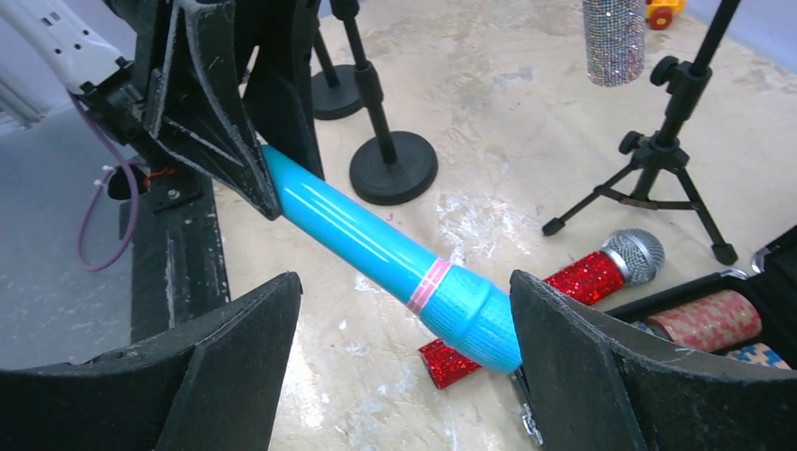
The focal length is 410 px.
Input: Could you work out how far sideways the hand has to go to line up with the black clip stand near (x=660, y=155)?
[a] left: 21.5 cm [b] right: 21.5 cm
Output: b
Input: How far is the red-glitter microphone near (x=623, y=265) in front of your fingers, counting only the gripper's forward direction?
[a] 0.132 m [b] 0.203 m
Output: a
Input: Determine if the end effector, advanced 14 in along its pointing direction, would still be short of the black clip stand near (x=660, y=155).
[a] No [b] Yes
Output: a
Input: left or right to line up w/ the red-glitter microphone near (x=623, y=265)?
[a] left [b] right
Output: b
